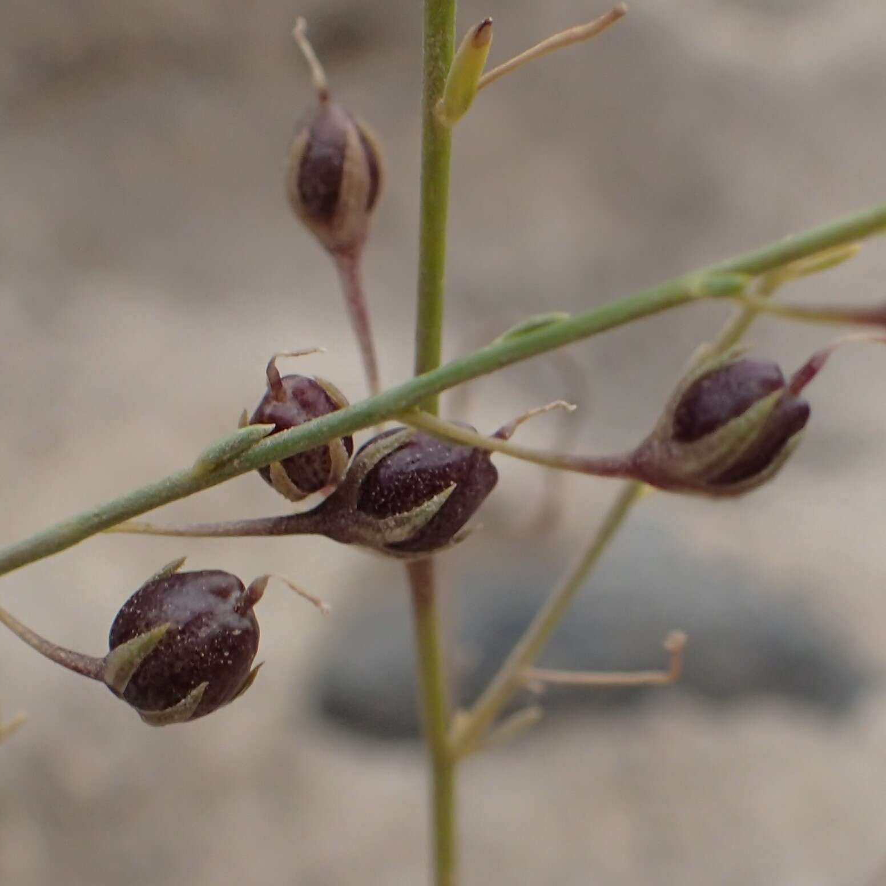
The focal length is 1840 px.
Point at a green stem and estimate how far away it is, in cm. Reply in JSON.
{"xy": [581, 566], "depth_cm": 5.3}
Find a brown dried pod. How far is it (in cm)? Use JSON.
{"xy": [337, 194], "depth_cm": 4.9}
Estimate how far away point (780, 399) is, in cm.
3.9
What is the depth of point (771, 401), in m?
0.04
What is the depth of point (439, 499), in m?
0.04
